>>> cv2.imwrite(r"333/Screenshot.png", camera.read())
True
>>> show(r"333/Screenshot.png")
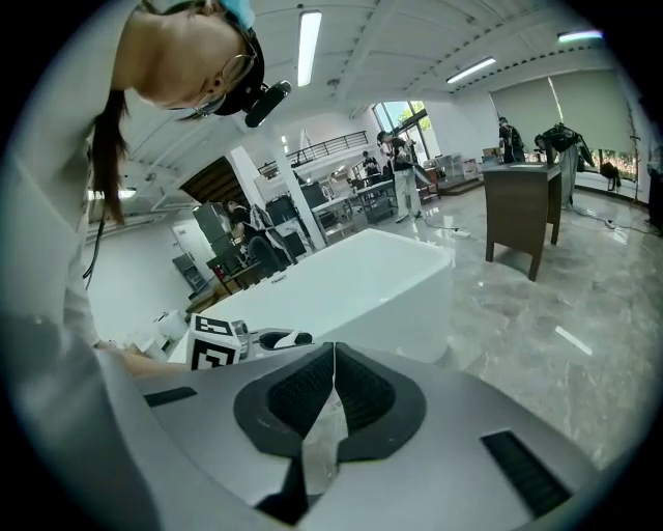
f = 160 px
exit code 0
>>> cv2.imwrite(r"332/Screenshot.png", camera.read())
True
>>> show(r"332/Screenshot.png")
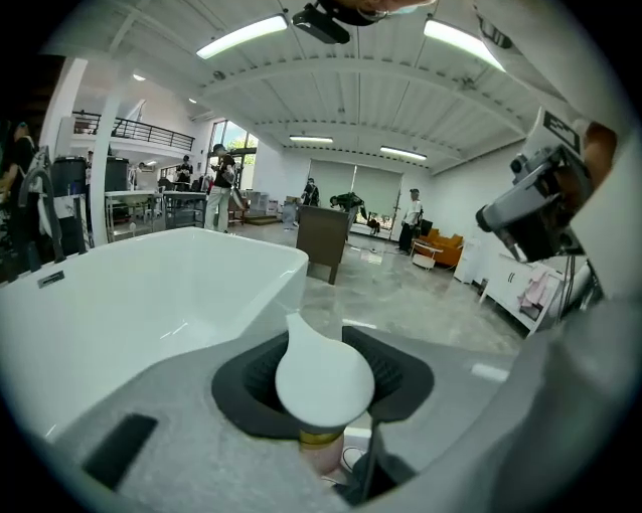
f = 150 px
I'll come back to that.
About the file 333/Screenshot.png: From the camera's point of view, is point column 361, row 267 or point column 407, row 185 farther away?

point column 407, row 185

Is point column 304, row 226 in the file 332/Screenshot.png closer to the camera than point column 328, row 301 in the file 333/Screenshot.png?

no

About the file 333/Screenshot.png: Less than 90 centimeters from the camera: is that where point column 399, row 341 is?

yes

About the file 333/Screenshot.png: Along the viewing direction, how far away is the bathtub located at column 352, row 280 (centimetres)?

112.6 centimeters

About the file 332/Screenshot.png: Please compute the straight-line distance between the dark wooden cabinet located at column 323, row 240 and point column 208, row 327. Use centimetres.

115.6 centimeters

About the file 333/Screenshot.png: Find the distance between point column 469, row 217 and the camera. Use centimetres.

188.1 centimeters

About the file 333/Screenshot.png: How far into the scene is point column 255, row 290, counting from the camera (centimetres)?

100.7 centimeters

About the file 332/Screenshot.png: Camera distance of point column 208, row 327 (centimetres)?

65.7 centimeters

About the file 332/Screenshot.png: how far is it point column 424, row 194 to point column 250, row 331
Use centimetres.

632.2 centimeters

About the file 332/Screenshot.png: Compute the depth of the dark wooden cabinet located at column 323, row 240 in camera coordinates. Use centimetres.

148.2 centimeters

